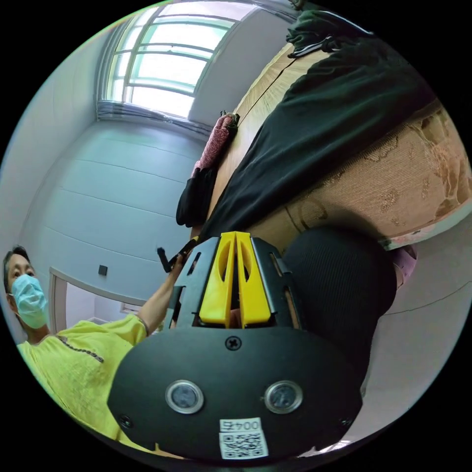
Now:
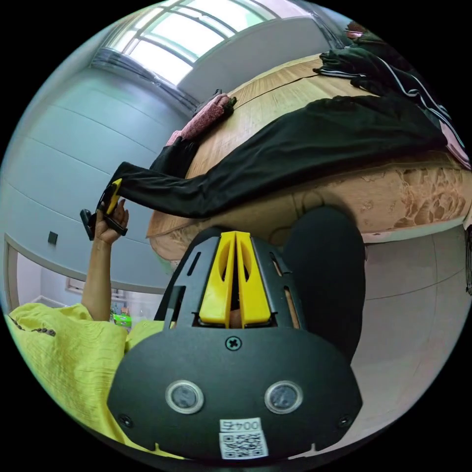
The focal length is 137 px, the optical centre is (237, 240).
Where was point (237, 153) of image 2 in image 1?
[237, 174]
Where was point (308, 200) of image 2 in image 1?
[305, 212]
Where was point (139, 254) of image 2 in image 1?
hidden
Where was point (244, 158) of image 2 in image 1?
[241, 179]
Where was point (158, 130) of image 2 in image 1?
[184, 162]
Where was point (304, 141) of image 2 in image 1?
[287, 140]
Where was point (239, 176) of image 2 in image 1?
[238, 200]
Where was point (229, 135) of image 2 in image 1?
[236, 155]
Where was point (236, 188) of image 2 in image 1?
[236, 213]
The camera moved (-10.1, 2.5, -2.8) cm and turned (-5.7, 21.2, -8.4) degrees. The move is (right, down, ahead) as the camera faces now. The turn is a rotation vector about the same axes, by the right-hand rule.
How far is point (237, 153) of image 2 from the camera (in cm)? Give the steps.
Match in image 1: (237, 174)
Lens distortion: too large to triangulate
Depth by eye: about 35.8 cm
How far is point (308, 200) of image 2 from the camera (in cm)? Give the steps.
Match in image 1: (305, 212)
Lens distortion: too large to triangulate
Depth by eye: about 23.8 cm
